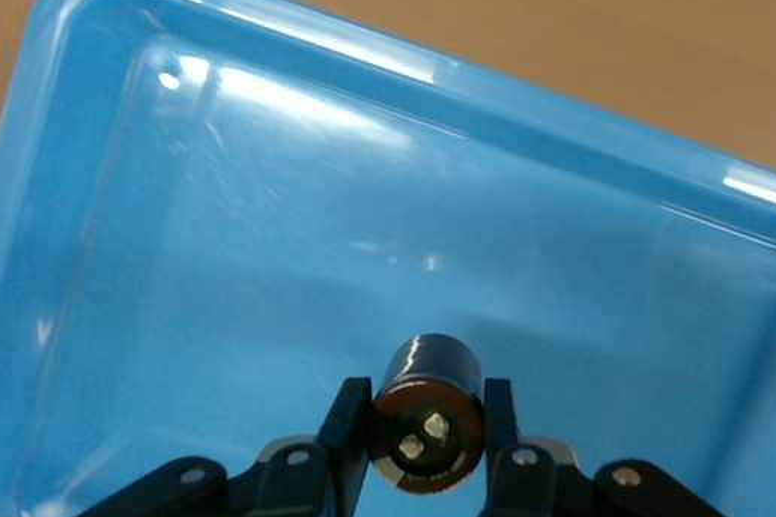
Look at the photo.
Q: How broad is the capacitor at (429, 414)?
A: 0.026 meters
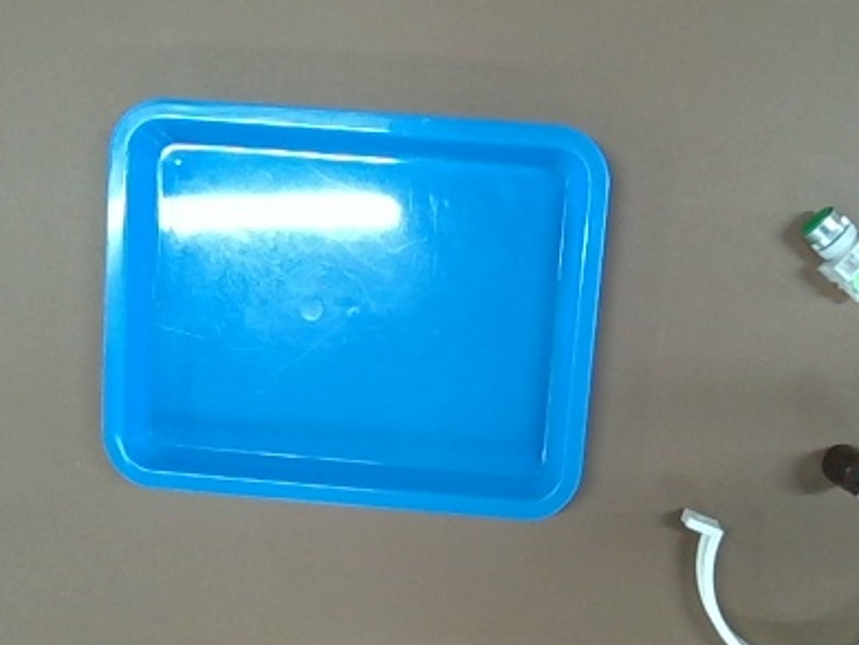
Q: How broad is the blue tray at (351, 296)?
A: 0.331 meters
